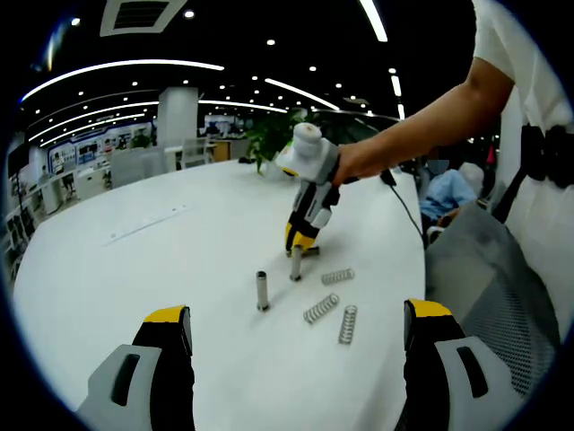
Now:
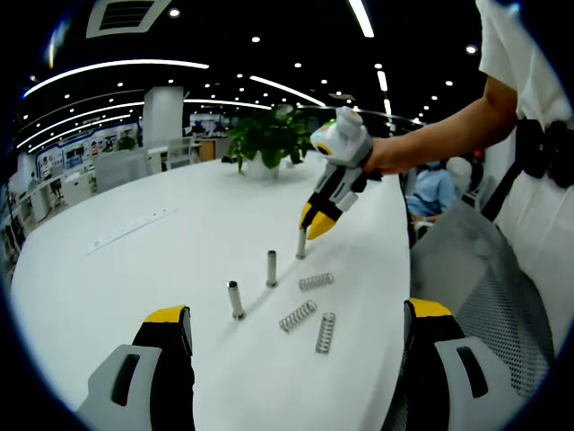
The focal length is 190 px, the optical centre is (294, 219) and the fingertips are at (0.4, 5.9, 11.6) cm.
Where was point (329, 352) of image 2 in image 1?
[351, 343]
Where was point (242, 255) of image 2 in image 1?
[257, 252]
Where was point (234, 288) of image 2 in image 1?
[263, 278]
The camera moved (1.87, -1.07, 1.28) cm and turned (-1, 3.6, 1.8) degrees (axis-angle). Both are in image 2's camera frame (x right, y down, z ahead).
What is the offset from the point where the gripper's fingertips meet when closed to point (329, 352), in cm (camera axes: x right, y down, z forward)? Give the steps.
Match in image 1: (351, 343)
Lens distortion: too large to triangulate
Estimated depth ≈ 17.5 cm
Right of the camera ≈ 4.0 cm
Down from the camera ≈ 15.1 cm
Offset = (right, down, depth) − fingertips = (4.0, 15.1, 17.5) − (0.4, 5.9, 11.6) = (3.6, 9.2, 5.9) cm
Between the fingers? no
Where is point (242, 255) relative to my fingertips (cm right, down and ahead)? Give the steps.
Match in image 1: (257, 252)
Lens distortion: too large to triangulate
Estimated depth ≈ 32.5 cm
Right of the camera ≈ -9.1 cm
Down from the camera ≈ 6.4 cm
Offset = (right, down, depth) − fingertips = (-9.1, 6.4, 32.5) − (0.4, 5.9, 11.6) = (-9.5, 0.5, 20.9) cm
Between the fingers? no
